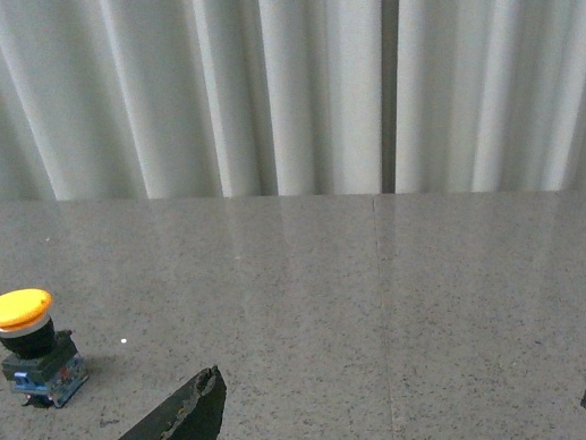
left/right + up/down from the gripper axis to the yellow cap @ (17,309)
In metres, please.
Left by 0.215 m, then down by 0.083 m
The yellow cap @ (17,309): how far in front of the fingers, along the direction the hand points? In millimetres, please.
149 mm
